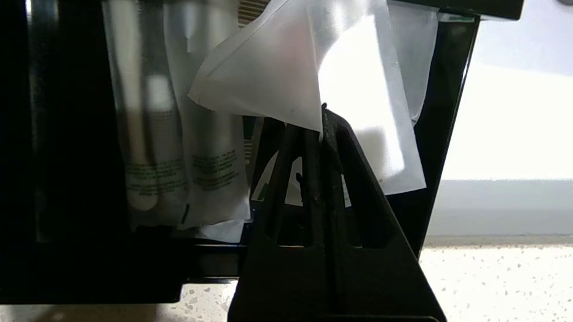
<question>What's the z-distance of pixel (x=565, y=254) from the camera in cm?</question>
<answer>30.4</answer>
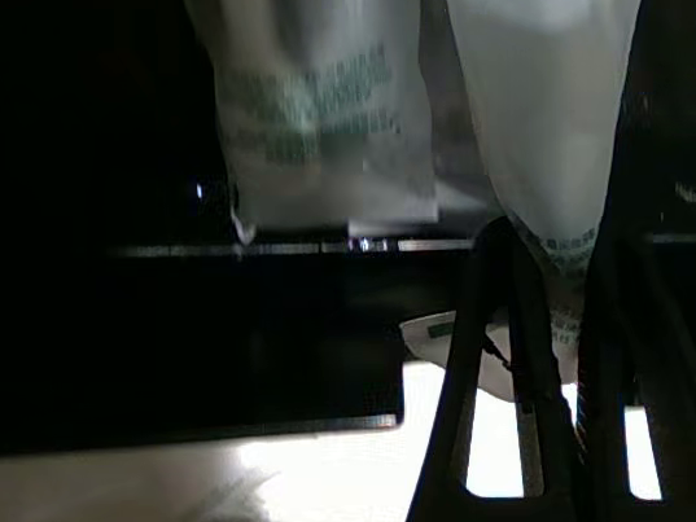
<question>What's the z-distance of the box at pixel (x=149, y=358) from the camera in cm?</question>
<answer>16.0</answer>
